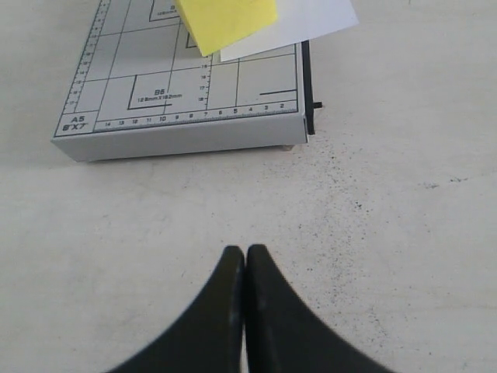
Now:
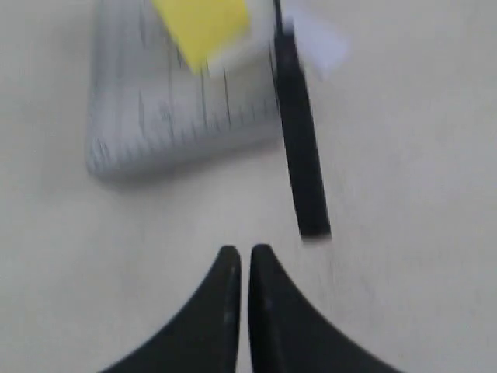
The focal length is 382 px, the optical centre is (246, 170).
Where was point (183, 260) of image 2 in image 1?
[158, 309]
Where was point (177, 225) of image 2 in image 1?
[158, 264]
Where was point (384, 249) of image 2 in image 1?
[407, 336]
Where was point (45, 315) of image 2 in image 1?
out of view
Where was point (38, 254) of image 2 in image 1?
out of view
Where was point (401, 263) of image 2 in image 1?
[428, 357]
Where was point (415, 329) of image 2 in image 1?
out of view
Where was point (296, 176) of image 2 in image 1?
moved
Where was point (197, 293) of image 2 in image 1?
on the gripper
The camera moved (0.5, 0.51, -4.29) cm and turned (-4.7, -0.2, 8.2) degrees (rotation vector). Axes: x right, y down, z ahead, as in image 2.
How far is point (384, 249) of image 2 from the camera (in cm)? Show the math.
In image 1: (407, 336)
Lens distortion: small
Corrected for the turn = (407, 336) rotated by (4.7, 0.2, -8.2) degrees = (423, 277)
Shift in x = 423 - 384 = 39 px
Pixels from centre = 423 - 246 = 177 px
Depth = (focal length * move right - pixels from centre * move ahead) / shift = (382 * 0.5 - 177 * (-4.29)) / 39 = (191 - (-759.33)) / 39 = 950.33 / 39 = 24.4 cm
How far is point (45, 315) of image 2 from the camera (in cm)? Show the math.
In image 1: out of view, so can't triangulate
Estimated depth ≈ 30.4 cm
